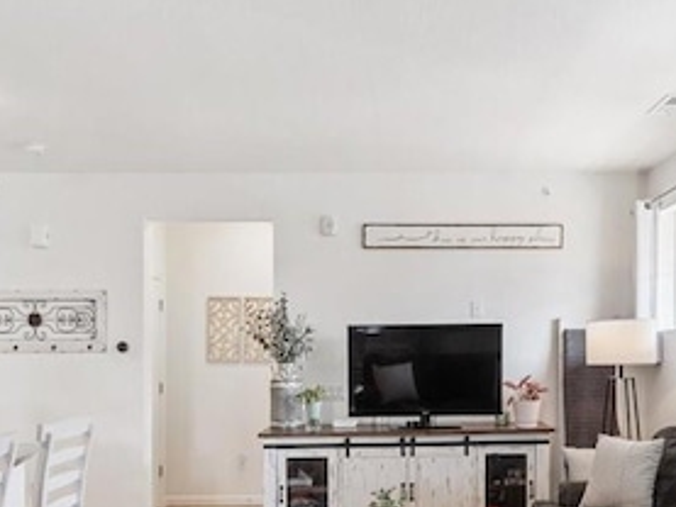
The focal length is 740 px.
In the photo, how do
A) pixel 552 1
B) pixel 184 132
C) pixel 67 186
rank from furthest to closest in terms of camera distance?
pixel 67 186, pixel 184 132, pixel 552 1

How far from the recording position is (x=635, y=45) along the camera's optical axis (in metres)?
3.07

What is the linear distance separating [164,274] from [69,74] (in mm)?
2870

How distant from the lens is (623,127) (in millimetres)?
4189

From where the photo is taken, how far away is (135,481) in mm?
5287

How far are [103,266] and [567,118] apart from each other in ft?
11.0

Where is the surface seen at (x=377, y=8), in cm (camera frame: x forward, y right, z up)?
(288, 16, 89)

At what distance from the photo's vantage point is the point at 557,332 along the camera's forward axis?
5141 millimetres

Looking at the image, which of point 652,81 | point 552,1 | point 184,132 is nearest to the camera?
point 552,1

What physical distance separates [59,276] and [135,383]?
922 mm

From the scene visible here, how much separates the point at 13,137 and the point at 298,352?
83.9 inches

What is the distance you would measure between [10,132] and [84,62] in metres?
1.37

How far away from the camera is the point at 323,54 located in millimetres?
3347

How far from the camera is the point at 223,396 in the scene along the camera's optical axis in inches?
251

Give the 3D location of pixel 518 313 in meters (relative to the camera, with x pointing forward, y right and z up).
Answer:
(5.19, 1.30, -0.43)

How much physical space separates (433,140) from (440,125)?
0.30 m

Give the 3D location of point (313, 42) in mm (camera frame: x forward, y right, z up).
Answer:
(3223, -80, 849)

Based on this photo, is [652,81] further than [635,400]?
No

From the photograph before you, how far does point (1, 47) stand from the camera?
346 centimetres

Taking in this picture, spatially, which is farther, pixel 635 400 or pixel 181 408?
pixel 181 408

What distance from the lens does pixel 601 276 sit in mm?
5193

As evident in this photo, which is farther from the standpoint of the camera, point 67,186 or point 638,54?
point 67,186

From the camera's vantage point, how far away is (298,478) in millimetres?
4697
